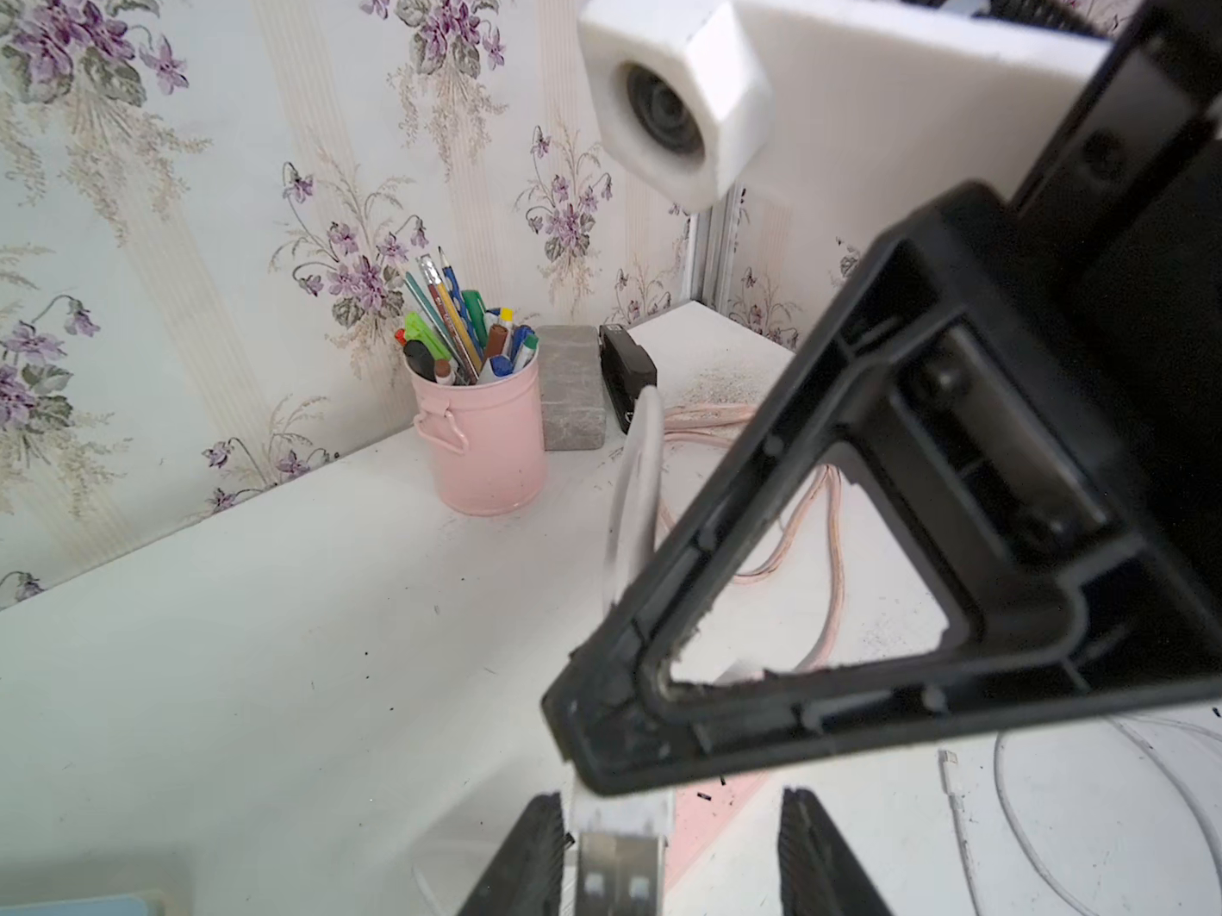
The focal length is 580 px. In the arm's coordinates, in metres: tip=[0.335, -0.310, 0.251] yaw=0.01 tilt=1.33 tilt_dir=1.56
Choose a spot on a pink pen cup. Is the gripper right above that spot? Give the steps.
Pink pen cup: at (476, 425)
Spot straight below the gripper: (677, 819)
Gap right in the image ≈ -0.132 m
Gap up in the image ≈ 0.301 m
Image right, in the arm's axes = (cos(yaw), sin(yaw)) = (cos(0.01), sin(0.01)) = (1.000, 0.010)
Image up, in the arm's axes = (-sin(yaw), cos(yaw)) = (-0.010, 1.000)
Move = gap right × image right + gap up × image up = -0.132 × (1.000, 0.010) + 0.301 × (-0.010, 1.000) = (-0.135, 0.300) m
Goal = tip + move = (0.335, -0.310) + (-0.135, 0.300) = (0.200, -0.010) m
Distance to move = √((-0.135)² + 0.300²) = 0.329 m
Lined up (within 0.02 m)? 0.329 ≥ 0.02, so no
